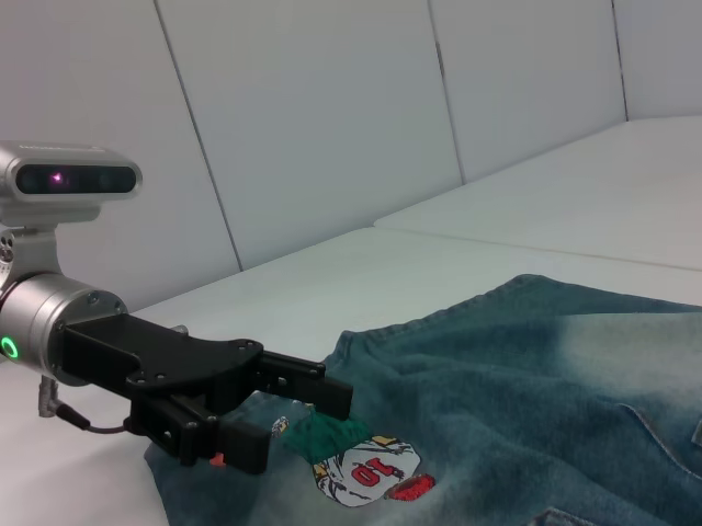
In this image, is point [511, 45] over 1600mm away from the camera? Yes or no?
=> no
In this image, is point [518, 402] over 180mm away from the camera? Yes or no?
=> yes
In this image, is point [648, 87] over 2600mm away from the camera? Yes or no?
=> no
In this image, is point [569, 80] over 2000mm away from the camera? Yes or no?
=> no
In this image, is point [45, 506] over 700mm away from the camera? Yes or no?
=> no
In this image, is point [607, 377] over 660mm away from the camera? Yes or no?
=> no
